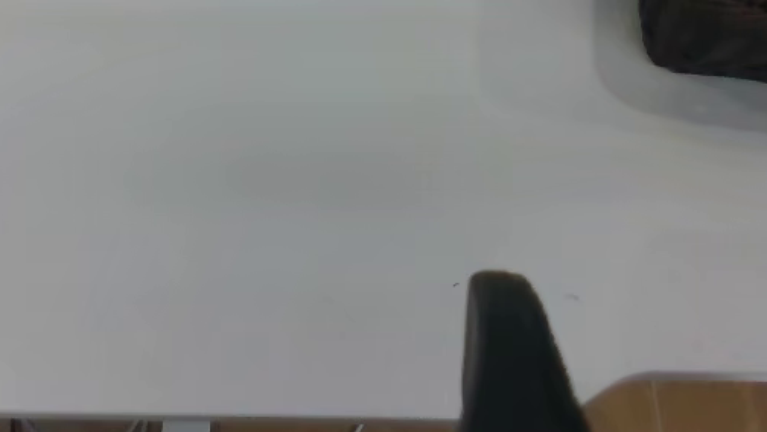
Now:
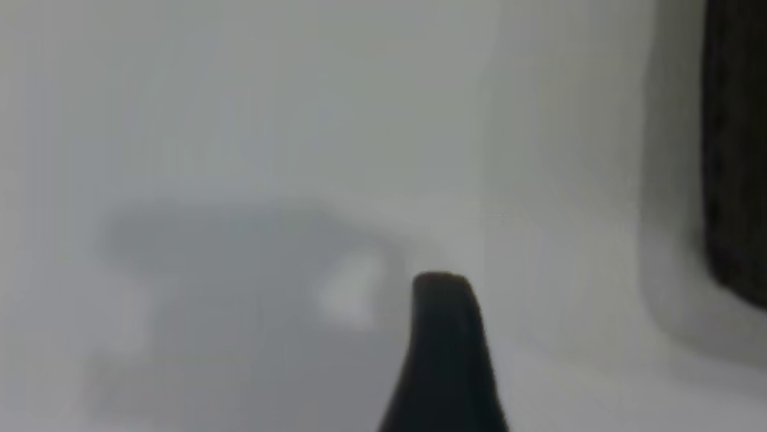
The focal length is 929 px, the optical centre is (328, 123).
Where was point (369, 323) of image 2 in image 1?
[396, 83]
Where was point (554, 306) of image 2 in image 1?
[537, 76]
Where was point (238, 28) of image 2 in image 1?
out of view
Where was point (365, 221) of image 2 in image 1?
[394, 19]
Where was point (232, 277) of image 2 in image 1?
[295, 51]
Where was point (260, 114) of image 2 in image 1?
out of view
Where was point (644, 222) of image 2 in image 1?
[604, 24]
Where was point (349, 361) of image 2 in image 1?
[381, 107]
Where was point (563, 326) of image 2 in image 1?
[545, 89]
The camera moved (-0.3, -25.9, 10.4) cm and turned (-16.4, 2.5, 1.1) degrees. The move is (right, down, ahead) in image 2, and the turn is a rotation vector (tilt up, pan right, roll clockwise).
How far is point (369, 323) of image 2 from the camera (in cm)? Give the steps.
Same point in image 1: (396, 83)
Lens distortion: small
With the camera's turn undone = (396, 83) rotated by (16.4, -2.5, -1.1) degrees = (354, -195)
Disparity in y = -195 − 323 = -518 px
Pixels from centre = -195 − 123 = -318 px
Depth = (focal length × move down − pixels from centre × move ahead) / disparity = (929 × (-25.9) − (-318) × 10.4) / (-518) = (-24061.1 − (-3307.2)) / (-518) = -20753.9 / (-518) = 40.1 cm
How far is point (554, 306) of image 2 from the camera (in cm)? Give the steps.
Same point in image 1: (537, 76)
Lens distortion: small
With the camera's turn undone = (537, 76) rotated by (16.4, -2.5, -1.1) degrees = (502, -204)
Disparity in y = -204 − 306 = -510 px
Pixels from centre = -204 − 123 = -327 px
Depth = (focal length × move down − pixels from centre × move ahead) / disparity = (929 × (-25.9) − (-327) × 10.4) / (-510) = (-24061.1 − (-3400.8)) / (-510) = -20660.3 / (-510) = 40.5 cm
